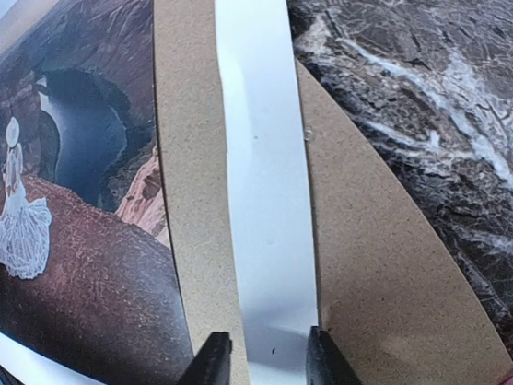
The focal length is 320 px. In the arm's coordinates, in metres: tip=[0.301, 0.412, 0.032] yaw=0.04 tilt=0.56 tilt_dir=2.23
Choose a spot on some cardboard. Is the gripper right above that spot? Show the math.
Cardboard: pixel (403, 315)
Spot straight below the gripper: (279, 332)
Error right in the image ~ 0.041 m
Error up in the image ~ 0.009 m
Image right, in the arm's axes = (cos(yaw), sin(yaw)) = (cos(0.04), sin(0.04)) = (0.999, 0.040)
Image up, in the arm's axes = (-sin(yaw), cos(yaw)) = (-0.040, 0.999)
Move = error right * image right + error up * image up = 0.041 * (0.999, 0.040) + 0.009 * (-0.040, 0.999) = (0.041, 0.011) m
New position = tip + move = (0.301, 0.412) + (0.041, 0.011) = (0.342, 0.423) m
Distance to move = sqrt(0.041**2 + 0.011**2) = 0.042 m
Lined up (within 0.02 m)? 0.042 >= 0.02, so no
